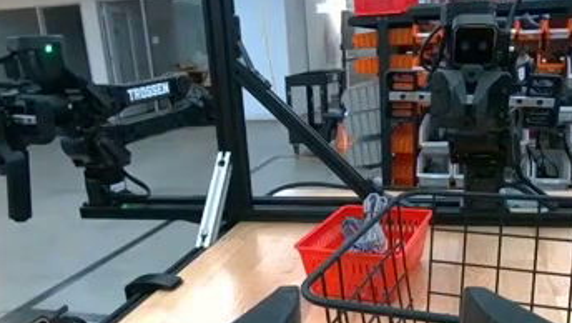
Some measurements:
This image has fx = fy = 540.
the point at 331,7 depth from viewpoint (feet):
17.2
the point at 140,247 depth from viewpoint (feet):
10.7
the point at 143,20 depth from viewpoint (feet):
17.8
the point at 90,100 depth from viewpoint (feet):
2.8
